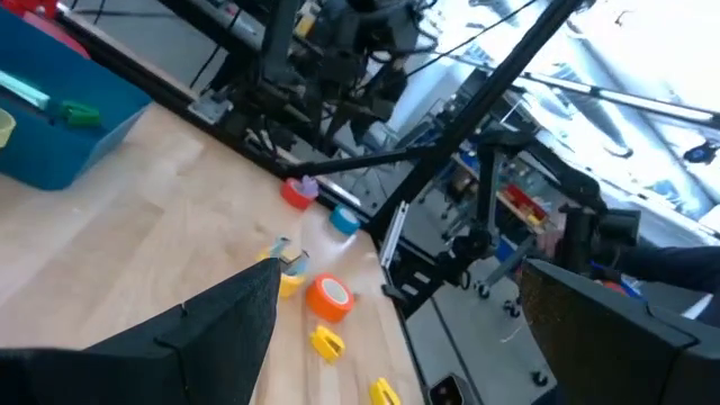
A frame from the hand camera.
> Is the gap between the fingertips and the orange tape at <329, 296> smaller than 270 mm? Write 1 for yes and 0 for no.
0
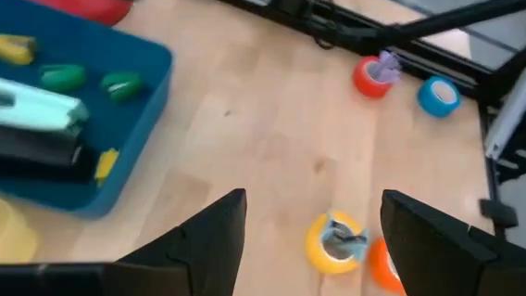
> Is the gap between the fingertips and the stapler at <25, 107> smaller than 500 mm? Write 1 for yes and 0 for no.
1
